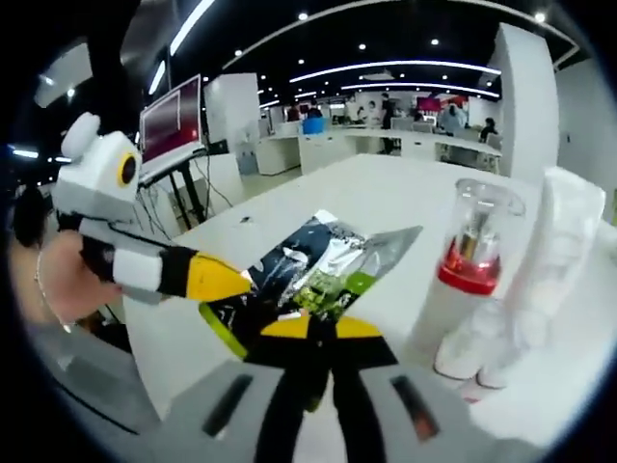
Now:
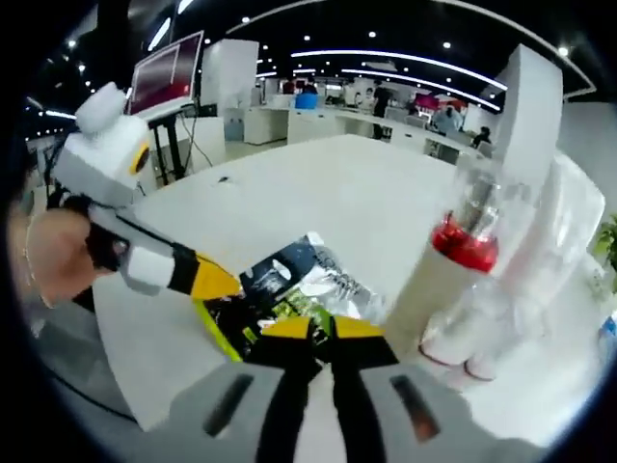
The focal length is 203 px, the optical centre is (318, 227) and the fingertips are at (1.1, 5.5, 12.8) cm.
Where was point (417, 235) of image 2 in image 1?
[434, 245]
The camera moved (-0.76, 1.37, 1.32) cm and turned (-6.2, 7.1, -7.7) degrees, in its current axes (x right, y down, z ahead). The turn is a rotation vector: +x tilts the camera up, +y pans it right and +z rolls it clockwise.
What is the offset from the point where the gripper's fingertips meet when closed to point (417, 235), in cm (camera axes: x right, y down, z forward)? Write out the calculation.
In image 1: (434, 245)
Lens distortion: too large to triangulate
Estimated depth ~ 29.6 cm
Right of the camera ~ 15.8 cm
Down from the camera ~ 1.4 cm
From the fingertips = (right, down, depth) - fingertips = (15.8, 1.4, 29.6) - (1.1, 5.5, 12.8) = (14.7, -4.1, 16.8) cm
Between the fingers? no
